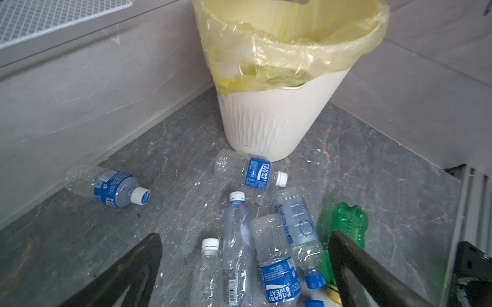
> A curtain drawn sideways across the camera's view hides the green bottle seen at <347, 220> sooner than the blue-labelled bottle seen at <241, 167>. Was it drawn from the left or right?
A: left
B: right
B
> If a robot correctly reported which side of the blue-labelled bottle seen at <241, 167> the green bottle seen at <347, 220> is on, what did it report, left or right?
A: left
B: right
B
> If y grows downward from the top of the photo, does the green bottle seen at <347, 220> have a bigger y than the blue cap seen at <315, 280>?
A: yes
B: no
B
